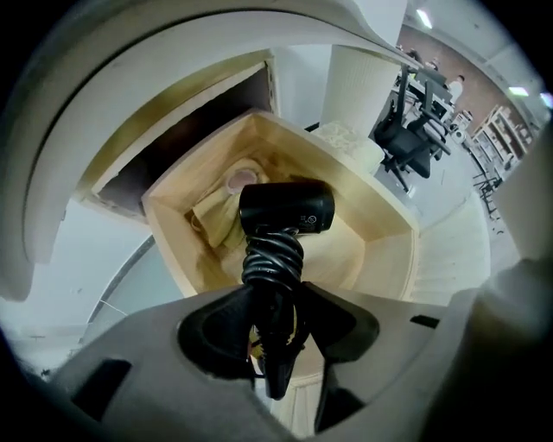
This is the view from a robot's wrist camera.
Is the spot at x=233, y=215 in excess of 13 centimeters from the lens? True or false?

true

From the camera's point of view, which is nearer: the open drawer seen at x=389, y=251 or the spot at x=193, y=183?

open drawer seen at x=389, y=251

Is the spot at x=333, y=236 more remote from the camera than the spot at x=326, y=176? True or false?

true

